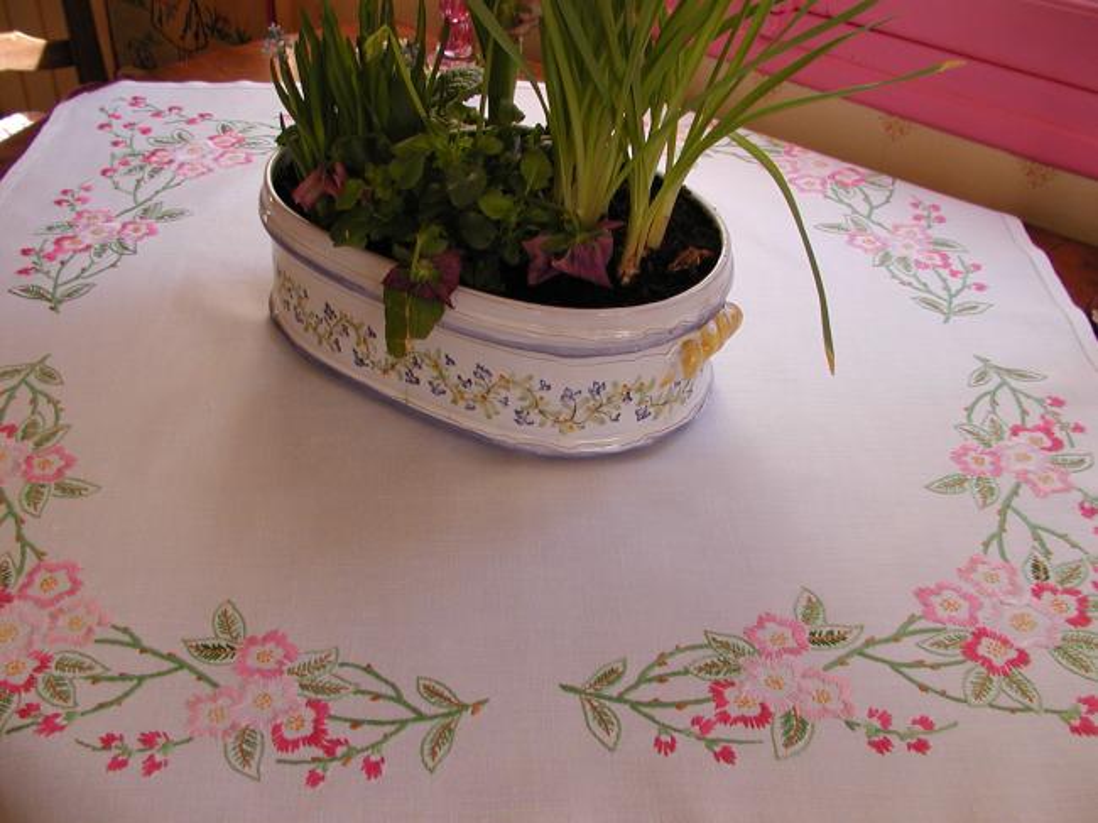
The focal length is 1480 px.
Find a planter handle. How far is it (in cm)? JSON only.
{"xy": [703, 343], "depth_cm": 87.4}
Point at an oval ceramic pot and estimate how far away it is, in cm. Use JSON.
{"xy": [504, 347], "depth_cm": 84.0}
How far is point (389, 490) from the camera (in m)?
0.854
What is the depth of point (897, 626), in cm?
79.8
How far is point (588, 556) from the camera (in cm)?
82.5
